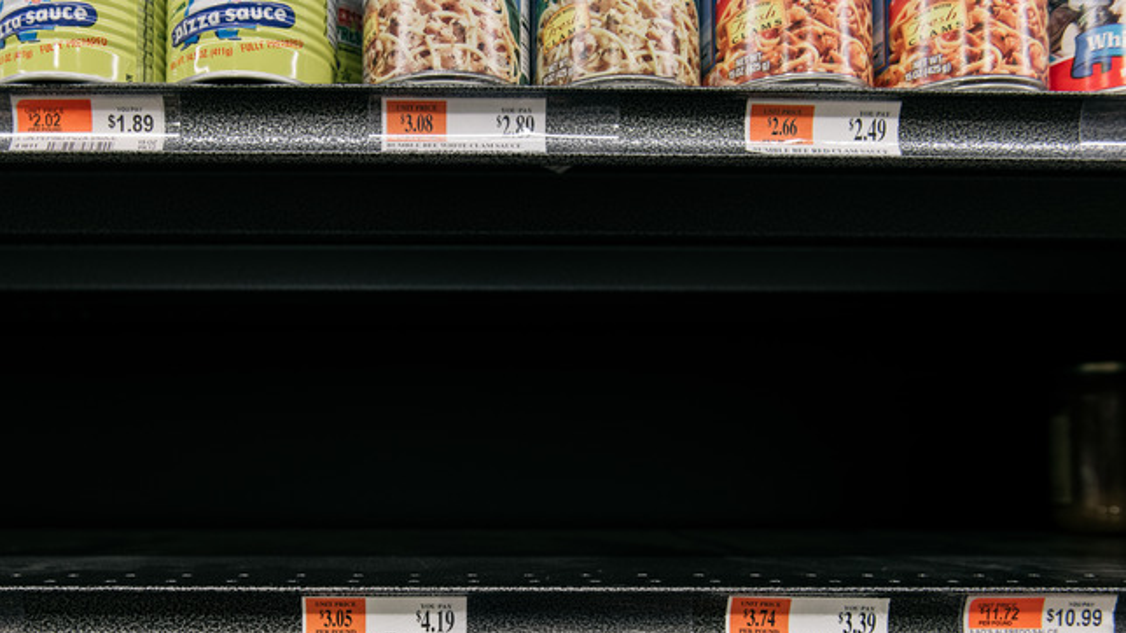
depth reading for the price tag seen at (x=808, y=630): 19 in.
